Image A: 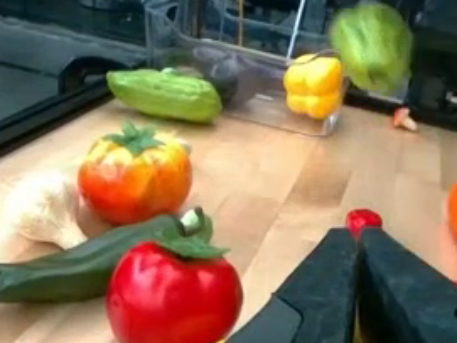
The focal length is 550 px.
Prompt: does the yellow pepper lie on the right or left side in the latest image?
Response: right

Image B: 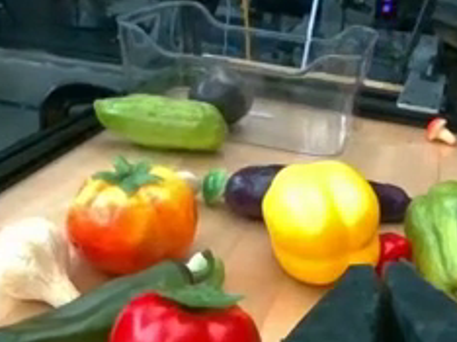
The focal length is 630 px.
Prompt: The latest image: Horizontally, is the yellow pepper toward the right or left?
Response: right

